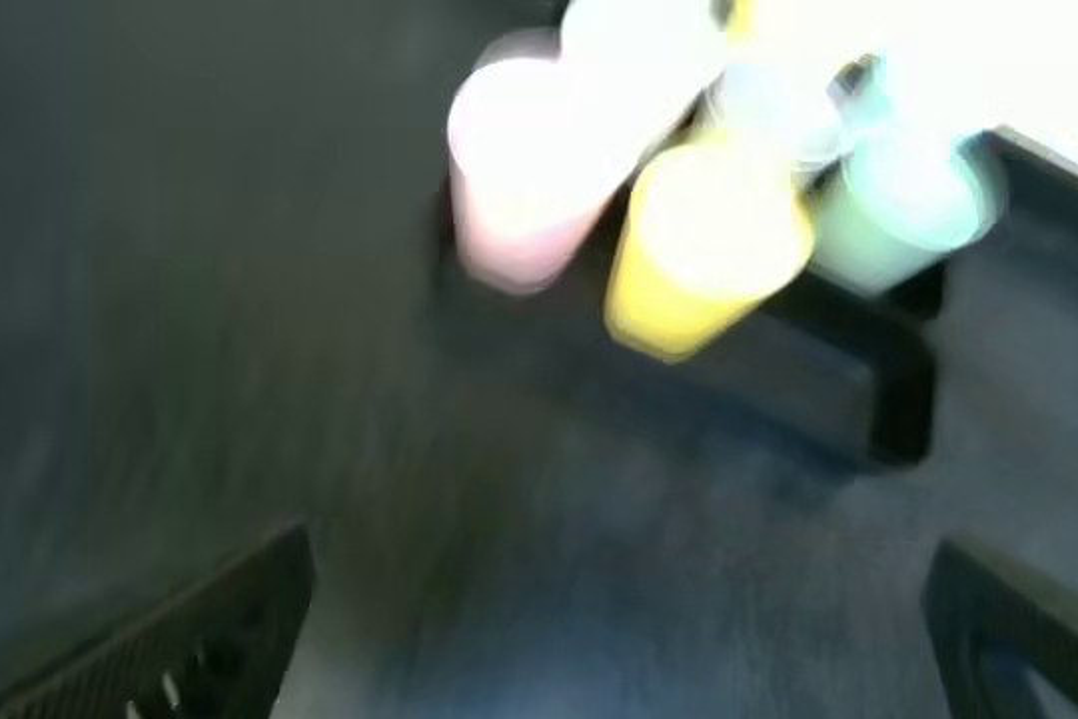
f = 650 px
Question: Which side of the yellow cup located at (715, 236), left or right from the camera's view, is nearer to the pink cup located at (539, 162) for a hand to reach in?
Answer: left

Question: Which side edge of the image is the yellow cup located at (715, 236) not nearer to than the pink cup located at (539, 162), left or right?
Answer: left

